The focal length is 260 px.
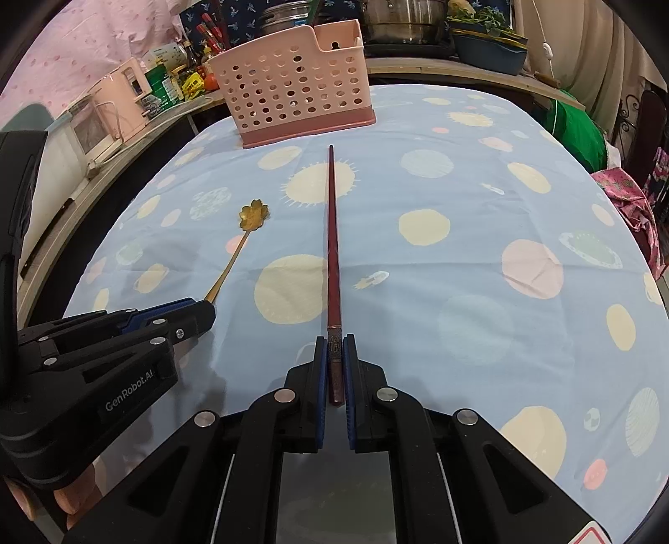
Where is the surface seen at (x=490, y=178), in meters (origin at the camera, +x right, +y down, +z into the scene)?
(0.131, -0.088, 0.180)

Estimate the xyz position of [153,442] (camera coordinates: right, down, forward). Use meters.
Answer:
(-0.115, 0.101, 0.108)

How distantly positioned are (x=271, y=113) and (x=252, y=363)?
28.8 centimetres

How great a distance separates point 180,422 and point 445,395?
0.479 ft

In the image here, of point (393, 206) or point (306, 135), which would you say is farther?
point (306, 135)

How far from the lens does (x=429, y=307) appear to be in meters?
0.13

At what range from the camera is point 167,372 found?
7.1 centimetres

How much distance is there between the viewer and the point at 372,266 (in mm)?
153

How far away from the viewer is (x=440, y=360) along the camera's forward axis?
4.45 inches

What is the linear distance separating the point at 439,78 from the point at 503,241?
0.54 m

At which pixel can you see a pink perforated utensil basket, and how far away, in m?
[293,87], 0.236 m

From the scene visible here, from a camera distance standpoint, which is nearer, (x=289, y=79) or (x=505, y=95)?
(x=289, y=79)

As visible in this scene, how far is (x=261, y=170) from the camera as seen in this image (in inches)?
9.90

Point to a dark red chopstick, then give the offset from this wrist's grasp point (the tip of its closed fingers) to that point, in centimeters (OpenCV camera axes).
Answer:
[334,250], offset (-0.2, -5.6, 3.2)

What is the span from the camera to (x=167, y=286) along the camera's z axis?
0.18 meters

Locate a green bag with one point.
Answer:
[576, 129]

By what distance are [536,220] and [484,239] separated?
0.06 metres

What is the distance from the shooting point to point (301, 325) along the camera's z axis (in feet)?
0.46

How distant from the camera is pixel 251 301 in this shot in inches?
6.11

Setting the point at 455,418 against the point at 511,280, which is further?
the point at 511,280

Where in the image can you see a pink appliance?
(122,105)
